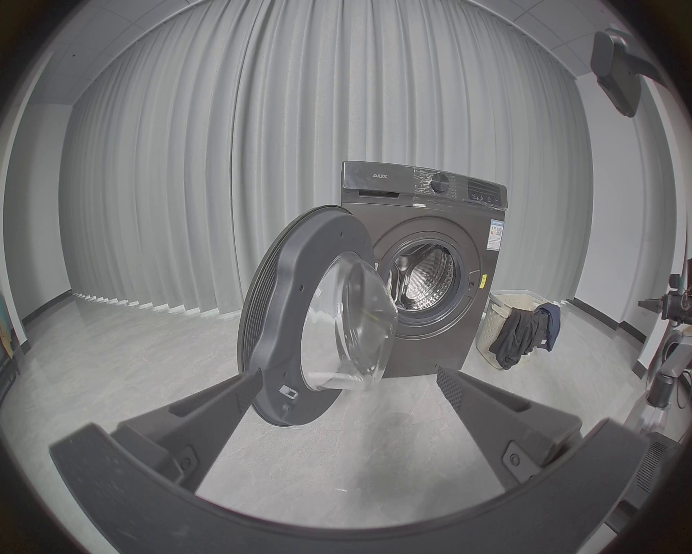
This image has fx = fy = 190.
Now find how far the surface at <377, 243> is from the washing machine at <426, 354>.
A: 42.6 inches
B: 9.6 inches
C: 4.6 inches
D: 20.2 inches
D: 20.2 inches
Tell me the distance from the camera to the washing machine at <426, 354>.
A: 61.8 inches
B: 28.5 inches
B: 28.5 inches
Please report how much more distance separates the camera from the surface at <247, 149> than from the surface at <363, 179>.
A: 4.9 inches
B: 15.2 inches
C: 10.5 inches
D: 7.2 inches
B: 15.2 inches
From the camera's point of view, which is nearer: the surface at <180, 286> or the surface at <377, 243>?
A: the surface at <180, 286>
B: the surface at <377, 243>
B: the surface at <377, 243>
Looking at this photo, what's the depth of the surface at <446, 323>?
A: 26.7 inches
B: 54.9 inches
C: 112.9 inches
A: 26.7 inches
